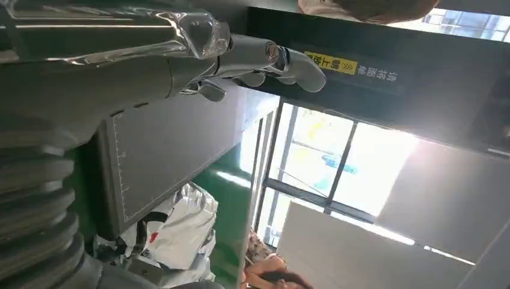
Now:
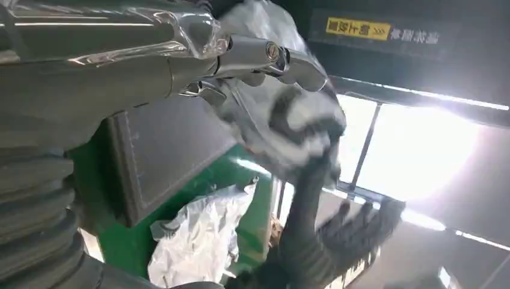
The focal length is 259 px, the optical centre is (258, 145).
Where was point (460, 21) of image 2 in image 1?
[414, 64]
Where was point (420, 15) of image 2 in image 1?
[382, 56]
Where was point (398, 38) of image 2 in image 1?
[364, 74]
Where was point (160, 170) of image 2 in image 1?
[143, 186]
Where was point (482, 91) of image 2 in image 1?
[433, 124]
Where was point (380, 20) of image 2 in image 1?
[348, 58]
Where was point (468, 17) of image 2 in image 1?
[420, 61]
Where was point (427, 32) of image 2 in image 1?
[388, 71]
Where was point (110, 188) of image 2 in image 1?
[95, 202]
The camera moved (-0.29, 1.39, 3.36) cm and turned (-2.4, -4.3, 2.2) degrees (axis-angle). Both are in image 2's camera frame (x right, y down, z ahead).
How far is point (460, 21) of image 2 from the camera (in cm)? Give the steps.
In image 1: (414, 64)
Lens distortion: small
Corrected for the turn = (414, 64) rotated by (2.4, 4.3, -2.2) degrees = (441, 41)
Shift in y = 41 - 21 = 20 px
Pixels from centre = 41 - 145 = -104 px
Depth = (focal length * move down - pixels from centre * move ahead) / shift = (259 * 1.39 - (-104) * 3.36) / 20 = (360.01 - (-349.44)) / 20 = 709.45 / 20 = 35.5 cm
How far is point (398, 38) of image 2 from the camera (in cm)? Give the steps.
In image 1: (364, 74)
Lens distortion: small
Corrected for the turn = (364, 74) rotated by (2.4, 4.3, -2.2) degrees = (386, 55)
Shift in y = 55 - 38 = 17 px
Pixels from centre = 55 - 145 = -90 px
Depth = (focal length * move down - pixels from centre * move ahead) / shift = (259 * 1.39 - (-90) * 3.36) / 17 = (360.01 - (-302.4)) / 17 = 662.41 / 17 = 39.0 cm
